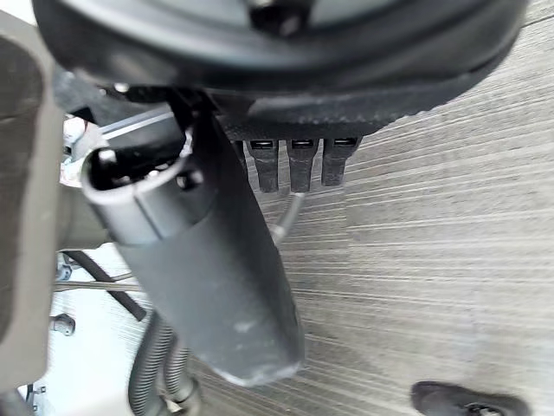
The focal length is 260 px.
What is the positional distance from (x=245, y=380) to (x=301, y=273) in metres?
0.671

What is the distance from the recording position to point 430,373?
1.790 feet

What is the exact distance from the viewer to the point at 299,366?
0.094 m

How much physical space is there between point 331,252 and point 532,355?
1.403 feet

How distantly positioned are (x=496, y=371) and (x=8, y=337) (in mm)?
725

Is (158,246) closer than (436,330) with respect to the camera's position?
Yes

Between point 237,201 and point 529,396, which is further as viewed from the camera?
point 529,396

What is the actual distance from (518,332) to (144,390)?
68.3cm

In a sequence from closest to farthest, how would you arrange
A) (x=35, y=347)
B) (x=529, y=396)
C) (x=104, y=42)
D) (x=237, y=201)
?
(x=104, y=42) → (x=237, y=201) → (x=35, y=347) → (x=529, y=396)

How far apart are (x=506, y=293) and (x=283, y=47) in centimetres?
64.0

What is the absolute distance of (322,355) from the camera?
0.688m

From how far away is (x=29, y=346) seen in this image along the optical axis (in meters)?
0.235

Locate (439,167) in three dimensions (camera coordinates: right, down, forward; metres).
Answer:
(0.345, -0.094, 0.563)

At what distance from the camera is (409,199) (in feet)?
1.948

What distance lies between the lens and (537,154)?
47.0 cm

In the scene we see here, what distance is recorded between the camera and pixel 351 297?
654 millimetres

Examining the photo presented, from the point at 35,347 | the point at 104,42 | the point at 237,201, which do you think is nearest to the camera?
the point at 104,42

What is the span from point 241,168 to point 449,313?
2.058ft

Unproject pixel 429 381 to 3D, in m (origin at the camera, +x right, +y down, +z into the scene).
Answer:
(0.317, 0.361, 0.546)

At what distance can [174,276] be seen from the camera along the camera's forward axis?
59 millimetres

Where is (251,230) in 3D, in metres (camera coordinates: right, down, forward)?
(-0.007, 0.005, 0.068)

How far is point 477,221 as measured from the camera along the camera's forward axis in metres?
0.517

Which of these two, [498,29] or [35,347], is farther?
[35,347]
